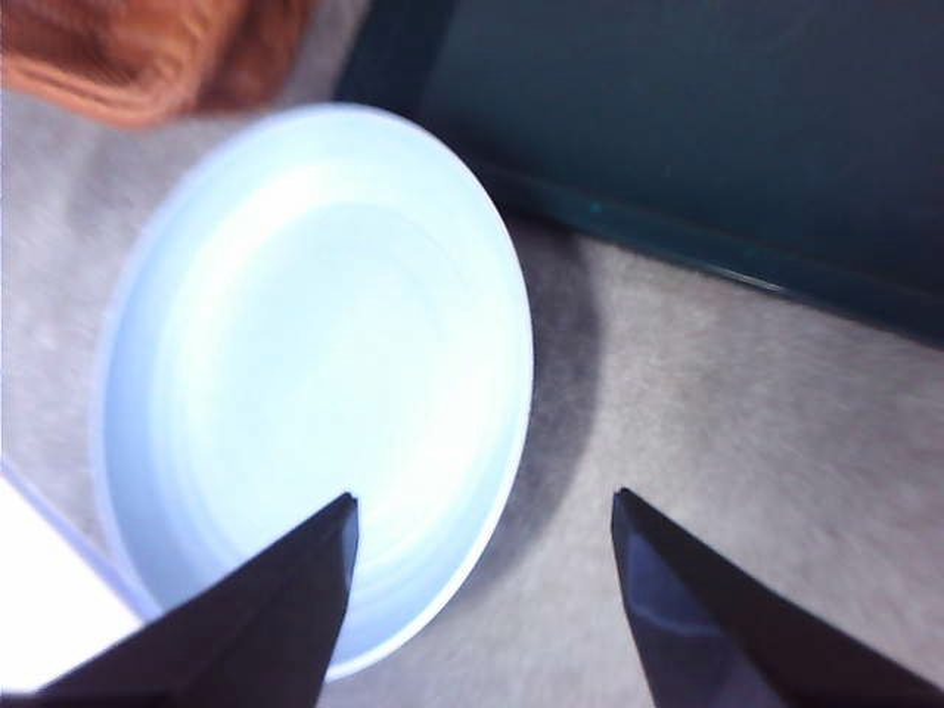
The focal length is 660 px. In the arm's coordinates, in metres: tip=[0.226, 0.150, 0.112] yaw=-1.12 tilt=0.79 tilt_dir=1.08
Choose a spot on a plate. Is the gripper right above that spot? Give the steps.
Plate: pixel (319, 328)
Spot straight below the gripper: (634, 515)
Gap right in the picture ≈ -0.124 m
Gap up in the picture ≈ 0.072 m
Picture right, in the arm's axes = (cos(yaw), sin(yaw)) = (cos(-1.12), sin(-1.12)) = (0.436, -0.900)
Picture up, in the arm's axes = (-sin(yaw), cos(yaw)) = (0.900, 0.436)
Move = gap right × picture right + gap up × picture up = -0.124 × (0.436, -0.900) + 0.072 × (0.900, 0.436) = (0.011, 0.143) m
Goal = tip + move = (0.226, 0.150) + (0.011, 0.143) = (0.237, 0.293) m
Length of the move = √(0.011² + 0.143²) = 0.143 m
Lined up (within 0.02 m)? 0.143 ≥ 0.02, so no
